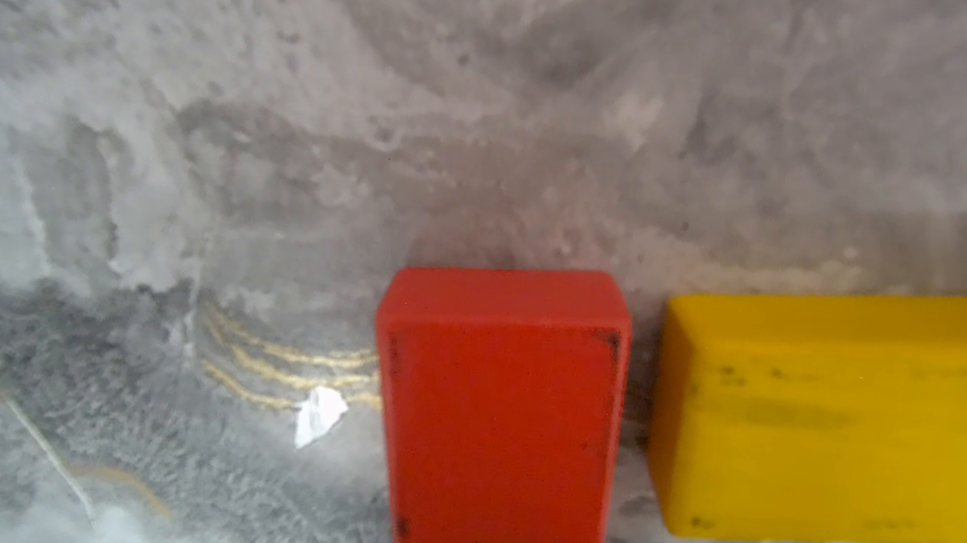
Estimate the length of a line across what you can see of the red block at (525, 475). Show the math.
True span: about 2.7 cm
Edge pixels: (389, 473), (611, 477)
Span in pixels = sqrt((611 - 389)^2 + (477 - 473)^2) = 222 px
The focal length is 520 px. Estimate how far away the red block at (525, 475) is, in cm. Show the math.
Depth = focal length * true span / span in pixels = 520 * 2.7 / 222 = 6.3 cm
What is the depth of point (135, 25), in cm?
6.1
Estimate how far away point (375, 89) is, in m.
0.062
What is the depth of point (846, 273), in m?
0.068
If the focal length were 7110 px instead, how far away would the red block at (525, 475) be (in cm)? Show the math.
Depth = focal length * true span / span in pixels = 7110 * 2.7 / 222 = 86.5 cm
